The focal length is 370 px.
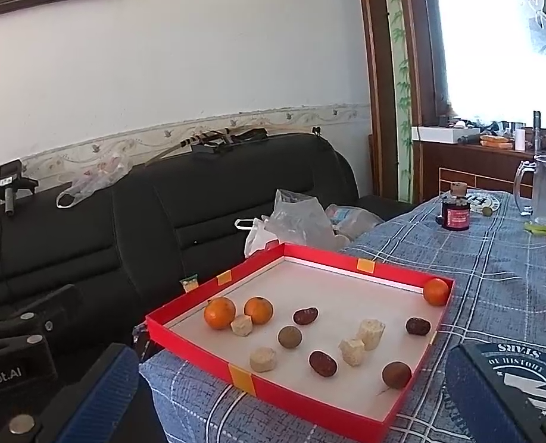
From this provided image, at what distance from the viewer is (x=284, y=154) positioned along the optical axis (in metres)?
1.483

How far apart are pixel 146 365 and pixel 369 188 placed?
5.938 feet

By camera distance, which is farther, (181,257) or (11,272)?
(181,257)

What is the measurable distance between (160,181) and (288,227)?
0.494 metres

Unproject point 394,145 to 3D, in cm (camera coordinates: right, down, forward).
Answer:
(61.0, -38.9, 176.2)

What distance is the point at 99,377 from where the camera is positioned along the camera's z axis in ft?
0.284

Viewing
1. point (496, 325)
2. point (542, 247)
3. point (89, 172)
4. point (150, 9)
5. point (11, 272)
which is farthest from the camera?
point (150, 9)

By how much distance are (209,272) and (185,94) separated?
736 mm

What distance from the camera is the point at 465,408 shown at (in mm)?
89

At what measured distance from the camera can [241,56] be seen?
1.509 m

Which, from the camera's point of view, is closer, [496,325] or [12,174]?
[496,325]

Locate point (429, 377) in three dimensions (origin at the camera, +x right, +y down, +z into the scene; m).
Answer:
(0.144, 0.143, 0.293)

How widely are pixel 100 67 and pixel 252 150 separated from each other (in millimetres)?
697

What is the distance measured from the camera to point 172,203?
1.207 metres

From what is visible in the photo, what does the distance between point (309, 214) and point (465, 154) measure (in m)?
0.738

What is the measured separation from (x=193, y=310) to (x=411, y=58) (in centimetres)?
149.0

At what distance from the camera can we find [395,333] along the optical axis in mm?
365

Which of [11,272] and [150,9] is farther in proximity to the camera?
[150,9]

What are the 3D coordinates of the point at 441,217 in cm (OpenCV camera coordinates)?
(33.1, -1.1, 66.9)

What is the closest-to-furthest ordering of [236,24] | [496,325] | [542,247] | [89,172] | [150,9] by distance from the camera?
[496,325] < [542,247] < [89,172] < [150,9] < [236,24]

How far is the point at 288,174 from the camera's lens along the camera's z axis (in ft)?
4.812

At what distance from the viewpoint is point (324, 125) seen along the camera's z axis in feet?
5.964

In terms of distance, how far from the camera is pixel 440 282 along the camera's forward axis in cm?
40.6
